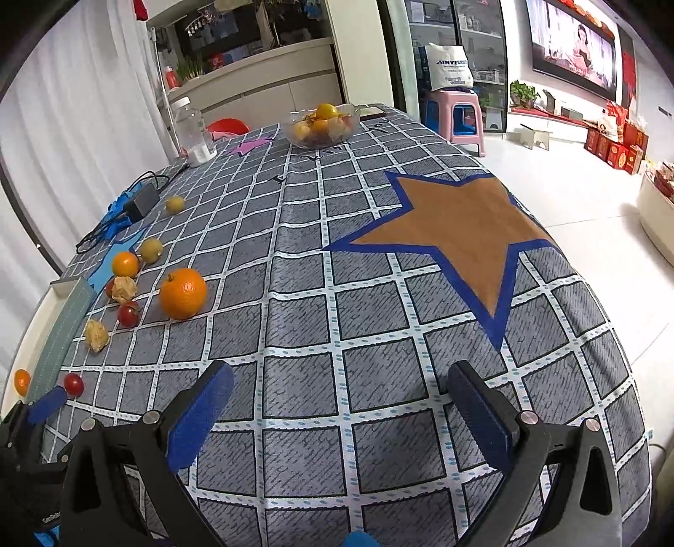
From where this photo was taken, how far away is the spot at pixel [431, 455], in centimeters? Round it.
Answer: 9 centimeters
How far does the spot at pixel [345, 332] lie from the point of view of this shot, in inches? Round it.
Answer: 5 inches
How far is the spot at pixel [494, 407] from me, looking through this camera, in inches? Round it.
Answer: 3 inches
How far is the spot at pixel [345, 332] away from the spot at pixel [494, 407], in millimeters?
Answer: 87 millimeters
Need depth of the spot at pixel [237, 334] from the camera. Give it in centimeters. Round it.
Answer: 15 centimeters
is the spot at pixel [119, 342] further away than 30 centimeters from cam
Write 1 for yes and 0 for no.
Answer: 0
